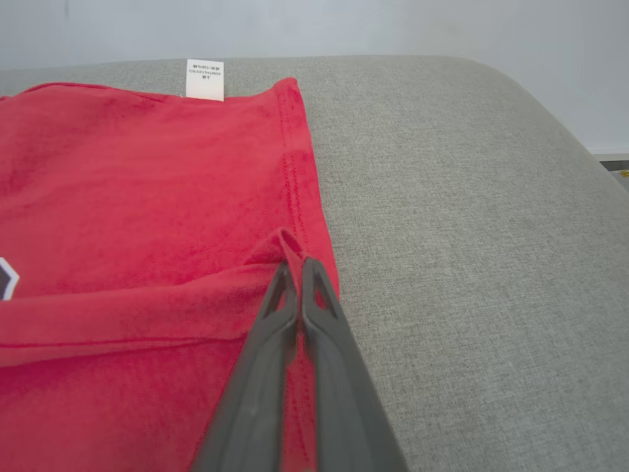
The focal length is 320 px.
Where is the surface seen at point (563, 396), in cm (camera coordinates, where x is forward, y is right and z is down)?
(13.4, 10.9, 7.1)

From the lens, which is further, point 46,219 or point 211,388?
point 46,219

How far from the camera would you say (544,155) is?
248 millimetres

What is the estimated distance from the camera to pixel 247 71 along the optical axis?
0.281 m

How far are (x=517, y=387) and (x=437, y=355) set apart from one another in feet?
0.121

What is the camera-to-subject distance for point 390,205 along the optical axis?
0.190 metres

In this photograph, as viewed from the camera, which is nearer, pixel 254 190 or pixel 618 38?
pixel 254 190

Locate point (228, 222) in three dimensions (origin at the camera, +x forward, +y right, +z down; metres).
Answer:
(0.170, -0.045, -0.007)

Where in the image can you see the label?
(206, 80)

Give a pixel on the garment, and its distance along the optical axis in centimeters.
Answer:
(89, 183), 17.7 centimeters

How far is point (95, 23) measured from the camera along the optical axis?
15.26 inches

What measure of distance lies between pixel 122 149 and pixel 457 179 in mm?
209

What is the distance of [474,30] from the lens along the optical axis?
1.544 feet

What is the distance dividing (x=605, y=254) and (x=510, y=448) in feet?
0.464

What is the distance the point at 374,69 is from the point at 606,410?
0.297m

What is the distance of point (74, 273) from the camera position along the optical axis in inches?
5.70

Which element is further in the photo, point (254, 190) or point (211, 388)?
point (254, 190)

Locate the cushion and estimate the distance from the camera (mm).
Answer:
(481, 229), 186 mm

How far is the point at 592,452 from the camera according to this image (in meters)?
0.122

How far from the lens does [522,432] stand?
0.406ft
